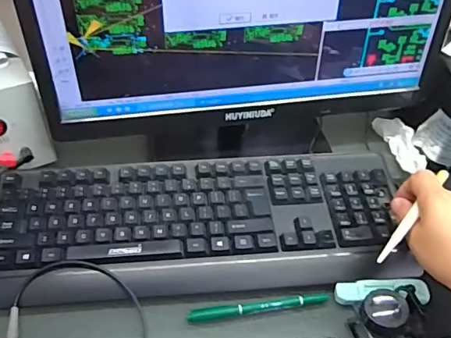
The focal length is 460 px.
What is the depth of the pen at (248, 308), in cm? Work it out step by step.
Edges: (186, 317), (329, 296)
Real span parallel to the image plane ≈ 14.1 cm
Span in the image = √((329 − 186)² + (317 − 296)²) = 145 px
Distance = focal length × real span ÷ span in the image = 460 × 14.1 ÷ 145 = 44.7 cm
